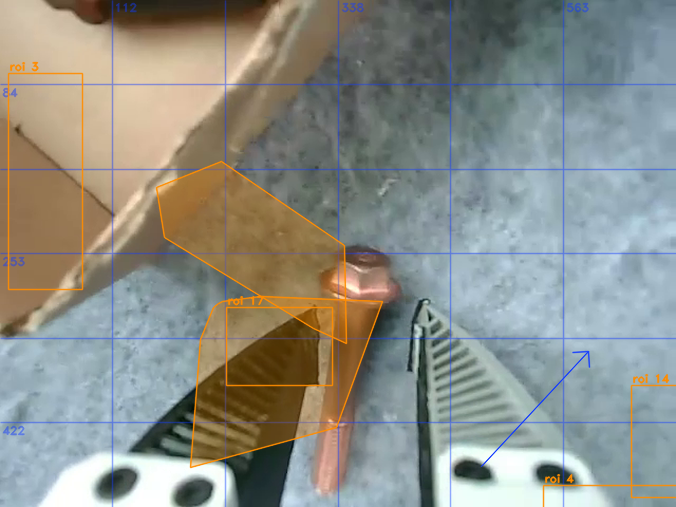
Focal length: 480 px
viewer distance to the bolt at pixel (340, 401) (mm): 132
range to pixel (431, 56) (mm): 113
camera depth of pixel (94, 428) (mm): 156
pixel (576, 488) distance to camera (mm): 73
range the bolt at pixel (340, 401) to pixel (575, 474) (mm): 68
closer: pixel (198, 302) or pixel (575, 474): pixel (575, 474)
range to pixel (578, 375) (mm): 126
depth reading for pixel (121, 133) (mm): 128
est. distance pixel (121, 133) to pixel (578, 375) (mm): 137
